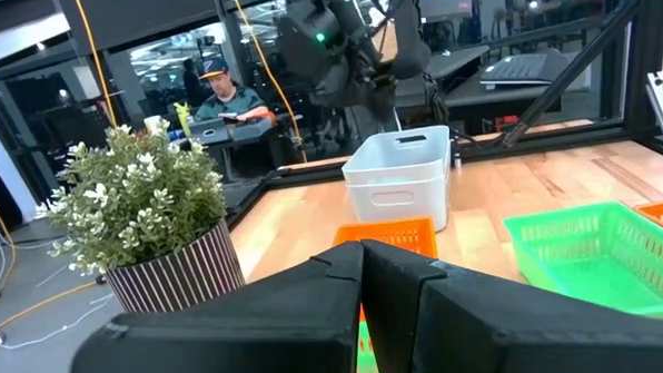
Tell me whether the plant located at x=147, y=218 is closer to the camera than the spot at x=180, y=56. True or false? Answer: true
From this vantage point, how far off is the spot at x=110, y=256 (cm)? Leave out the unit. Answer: 32.2
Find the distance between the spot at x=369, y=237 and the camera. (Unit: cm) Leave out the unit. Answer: 44.8
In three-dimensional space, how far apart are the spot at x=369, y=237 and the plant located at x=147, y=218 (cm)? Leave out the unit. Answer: 25.1
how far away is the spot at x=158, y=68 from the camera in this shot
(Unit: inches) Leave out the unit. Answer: 122.9
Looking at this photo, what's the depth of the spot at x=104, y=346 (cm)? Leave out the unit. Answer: 3.5
